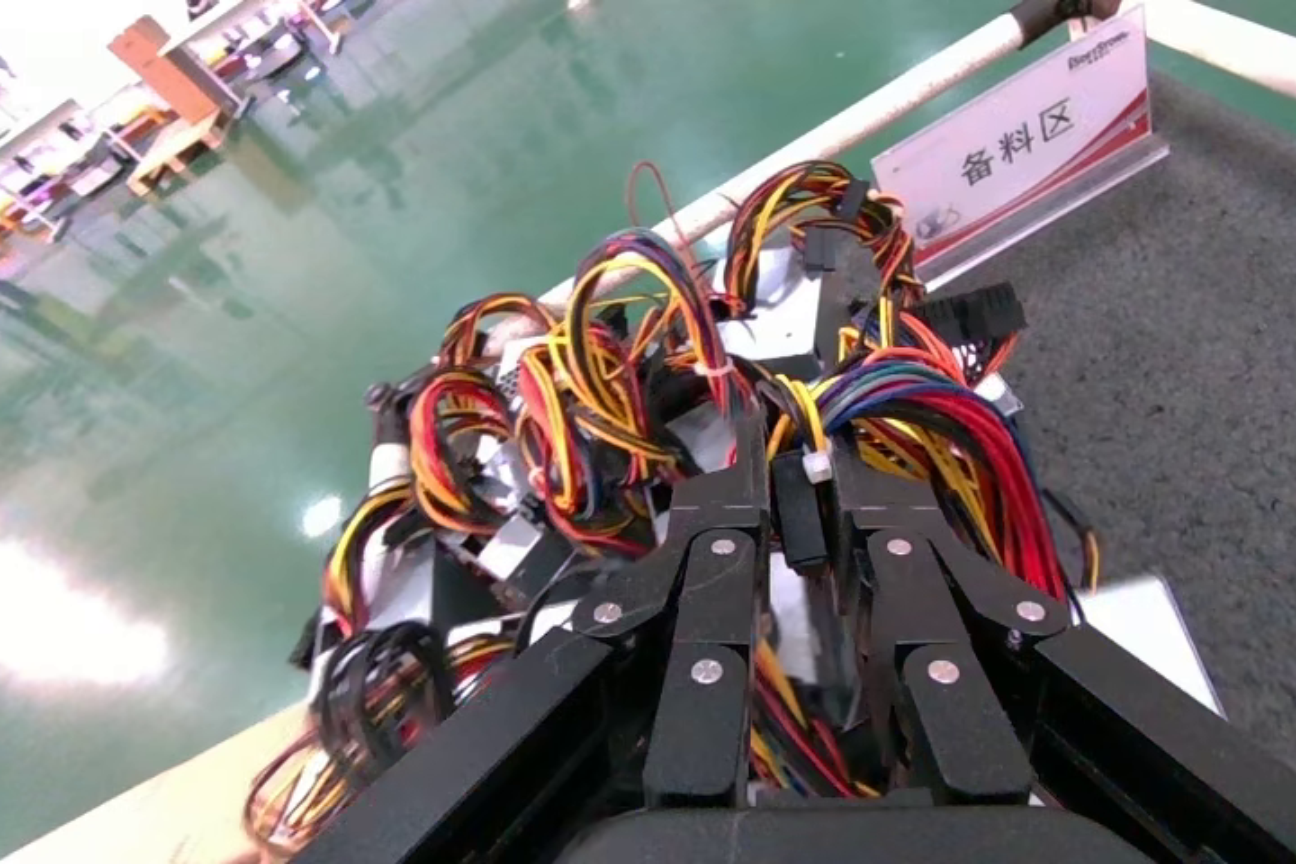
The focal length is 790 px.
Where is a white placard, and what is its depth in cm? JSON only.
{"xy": [1062, 116], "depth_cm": 56.9}
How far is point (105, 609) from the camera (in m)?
2.781
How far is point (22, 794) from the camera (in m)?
2.299
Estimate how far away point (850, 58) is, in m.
3.196
